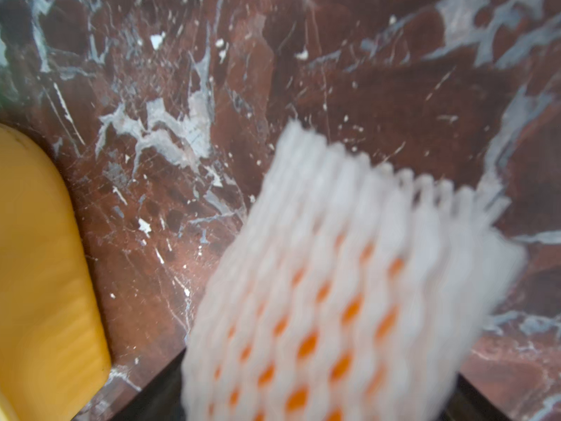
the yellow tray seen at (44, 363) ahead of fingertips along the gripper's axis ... 3.2 centimetres
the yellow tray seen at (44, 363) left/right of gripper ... left
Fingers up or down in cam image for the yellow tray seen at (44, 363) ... down
